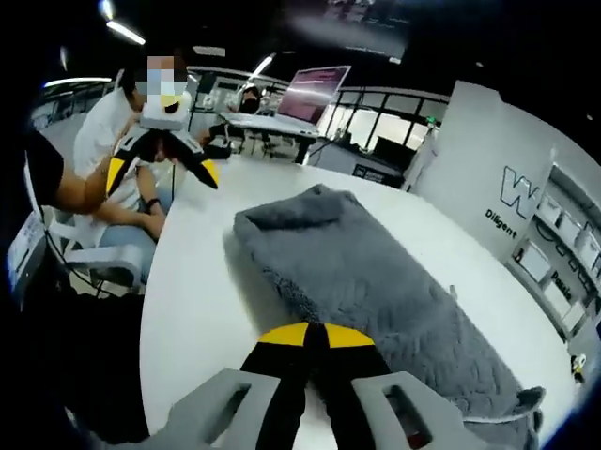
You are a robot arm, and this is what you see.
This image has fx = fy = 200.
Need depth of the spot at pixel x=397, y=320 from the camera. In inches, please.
8 in
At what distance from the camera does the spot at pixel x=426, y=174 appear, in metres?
2.40 m
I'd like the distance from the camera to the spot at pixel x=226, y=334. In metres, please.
0.14 m
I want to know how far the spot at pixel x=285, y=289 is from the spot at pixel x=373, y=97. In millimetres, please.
5388 mm
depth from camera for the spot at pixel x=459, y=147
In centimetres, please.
195 cm
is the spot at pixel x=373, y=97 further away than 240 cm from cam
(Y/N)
Y
